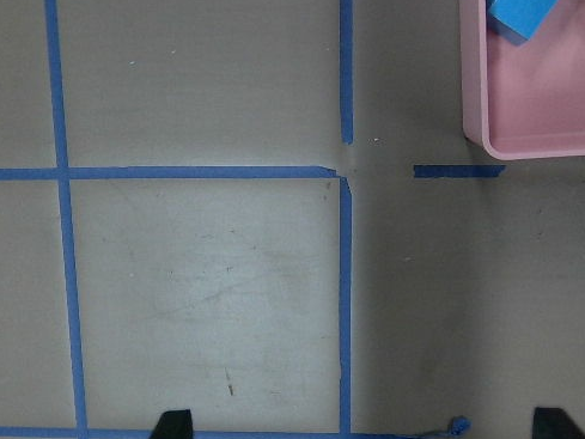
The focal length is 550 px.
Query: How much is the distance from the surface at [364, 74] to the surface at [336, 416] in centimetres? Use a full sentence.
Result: The direct distance between the surface at [364, 74] and the surface at [336, 416] works out to 29.7 centimeters.
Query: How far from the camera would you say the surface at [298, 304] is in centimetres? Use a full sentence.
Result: The range from the camera to the surface at [298, 304] is 48.0 centimeters.
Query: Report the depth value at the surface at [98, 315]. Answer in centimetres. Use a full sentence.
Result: From the viewpoint of this photo, the surface at [98, 315] is 49.9 centimeters away.
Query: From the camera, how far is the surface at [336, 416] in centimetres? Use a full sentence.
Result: In this image, the depth of the surface at [336, 416] is roughly 49.3 centimeters.
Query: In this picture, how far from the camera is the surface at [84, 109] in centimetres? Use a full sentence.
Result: Along the camera's viewing axis, the surface at [84, 109] is 47.1 centimeters out.
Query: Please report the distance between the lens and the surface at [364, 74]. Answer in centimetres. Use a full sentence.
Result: The camera depth at the surface at [364, 74] is 44.3 centimeters.
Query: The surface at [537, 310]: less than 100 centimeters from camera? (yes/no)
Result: yes
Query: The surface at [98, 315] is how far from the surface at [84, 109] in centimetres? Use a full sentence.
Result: The actual distance between the surface at [84, 109] and the surface at [98, 315] is close to 17.8 centimeters.
